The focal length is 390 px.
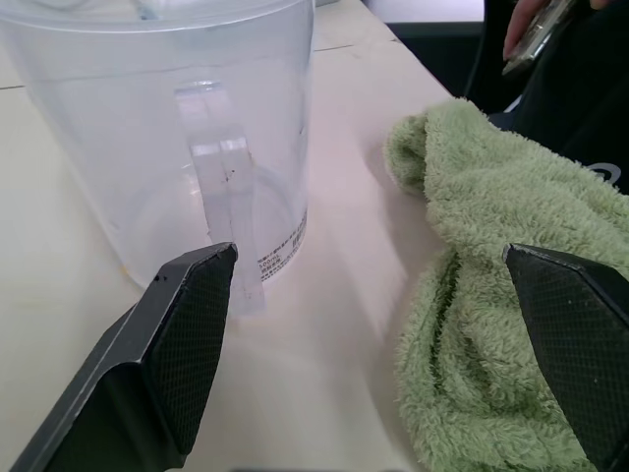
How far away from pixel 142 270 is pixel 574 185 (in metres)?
0.190

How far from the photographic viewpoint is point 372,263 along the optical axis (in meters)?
0.189

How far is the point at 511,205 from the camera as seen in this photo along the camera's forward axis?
149mm

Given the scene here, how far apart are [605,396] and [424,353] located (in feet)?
0.272

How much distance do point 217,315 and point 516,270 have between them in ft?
0.242

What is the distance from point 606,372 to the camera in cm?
6.5

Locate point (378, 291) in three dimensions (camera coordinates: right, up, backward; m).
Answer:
(0.031, -0.026, -0.179)

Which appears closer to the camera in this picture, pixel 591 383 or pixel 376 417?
pixel 591 383

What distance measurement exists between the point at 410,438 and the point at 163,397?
0.103 m

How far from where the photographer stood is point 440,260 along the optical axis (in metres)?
0.173

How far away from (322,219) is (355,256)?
27mm

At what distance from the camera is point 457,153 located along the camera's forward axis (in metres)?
0.183

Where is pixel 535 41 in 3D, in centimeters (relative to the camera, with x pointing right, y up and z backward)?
(20.3, 17.6, -35.0)

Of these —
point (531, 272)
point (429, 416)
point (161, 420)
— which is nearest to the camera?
point (161, 420)

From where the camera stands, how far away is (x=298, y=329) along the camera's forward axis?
16.2 cm

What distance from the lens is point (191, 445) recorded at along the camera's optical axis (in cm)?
6.9

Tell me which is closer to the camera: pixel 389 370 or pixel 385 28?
pixel 389 370

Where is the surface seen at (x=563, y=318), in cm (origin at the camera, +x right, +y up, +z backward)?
(5.0, -1.7, -7.7)

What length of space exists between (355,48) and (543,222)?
245 mm

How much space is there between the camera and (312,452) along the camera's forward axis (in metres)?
0.134

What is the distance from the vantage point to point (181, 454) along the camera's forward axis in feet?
0.217

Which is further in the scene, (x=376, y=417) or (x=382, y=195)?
(x=382, y=195)

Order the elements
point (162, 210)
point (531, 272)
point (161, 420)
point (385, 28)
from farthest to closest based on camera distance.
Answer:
1. point (385, 28)
2. point (162, 210)
3. point (531, 272)
4. point (161, 420)
